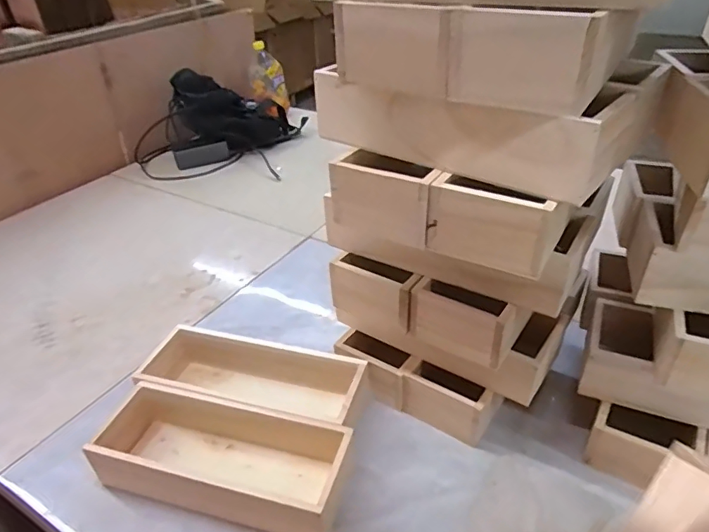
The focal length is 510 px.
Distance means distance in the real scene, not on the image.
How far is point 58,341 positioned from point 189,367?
0.23m

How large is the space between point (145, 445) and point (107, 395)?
0.357ft

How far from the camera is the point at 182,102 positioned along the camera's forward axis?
126.5 centimetres

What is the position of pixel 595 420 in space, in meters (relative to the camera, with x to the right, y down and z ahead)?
(0.267, 0.172, 0.556)

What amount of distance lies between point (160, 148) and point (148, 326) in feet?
2.25

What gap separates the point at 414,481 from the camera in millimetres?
556

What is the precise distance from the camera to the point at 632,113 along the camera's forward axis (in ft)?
1.34

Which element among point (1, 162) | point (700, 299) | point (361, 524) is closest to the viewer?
point (700, 299)

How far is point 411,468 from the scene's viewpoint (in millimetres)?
569

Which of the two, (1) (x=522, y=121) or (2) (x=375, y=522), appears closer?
(1) (x=522, y=121)

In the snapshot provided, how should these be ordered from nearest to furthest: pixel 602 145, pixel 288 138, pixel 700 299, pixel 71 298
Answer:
pixel 602 145, pixel 700 299, pixel 71 298, pixel 288 138

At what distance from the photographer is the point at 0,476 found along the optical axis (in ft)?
1.93

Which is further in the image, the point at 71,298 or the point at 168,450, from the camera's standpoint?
the point at 71,298

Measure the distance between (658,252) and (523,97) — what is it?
20.7 cm

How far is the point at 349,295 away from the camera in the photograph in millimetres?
602

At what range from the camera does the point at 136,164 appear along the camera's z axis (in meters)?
1.31

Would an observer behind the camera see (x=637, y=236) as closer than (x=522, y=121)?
No

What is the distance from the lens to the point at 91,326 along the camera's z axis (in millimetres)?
809

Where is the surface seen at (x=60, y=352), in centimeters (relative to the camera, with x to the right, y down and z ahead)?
(-43.7, 13.0, 76.7)

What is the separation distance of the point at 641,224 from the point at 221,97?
1.12 m

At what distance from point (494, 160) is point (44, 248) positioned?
37.73 inches

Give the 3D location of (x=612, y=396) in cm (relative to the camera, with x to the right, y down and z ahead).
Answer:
(28.1, 14.2, 54.6)

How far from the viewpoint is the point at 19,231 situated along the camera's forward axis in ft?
3.60
